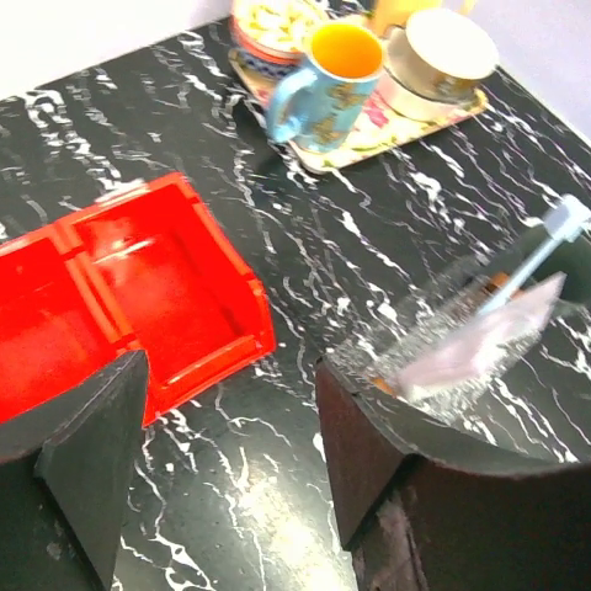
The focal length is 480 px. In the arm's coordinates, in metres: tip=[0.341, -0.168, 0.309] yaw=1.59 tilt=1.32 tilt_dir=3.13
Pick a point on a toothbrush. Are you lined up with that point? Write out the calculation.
Toothbrush: at (563, 222)
Going straight down, the gripper lands at: (186, 470)
Error right in the image ≈ 0.259 m
Error up in the image ≈ 0.158 m
Image right, in the arm's axes = (cos(yaw), sin(yaw)) = (cos(1.59), sin(1.59)) = (-0.019, 1.000)
Image up, in the arm's axes = (-sin(yaw), cos(yaw)) = (-1.000, -0.019)
Move = error right * image right + error up * image up = 0.259 * (-0.019, 1.000) + 0.158 * (-1.000, -0.019) = (-0.163, 0.256) m
New position = tip + move = (0.341, -0.168) + (-0.163, 0.256) = (0.178, 0.088) m
Distance to move = sqrt((-0.163)^2 + 0.256^2) = 0.303 m
Lined up (within 0.02 m)? 0.303 >= 0.02, so no
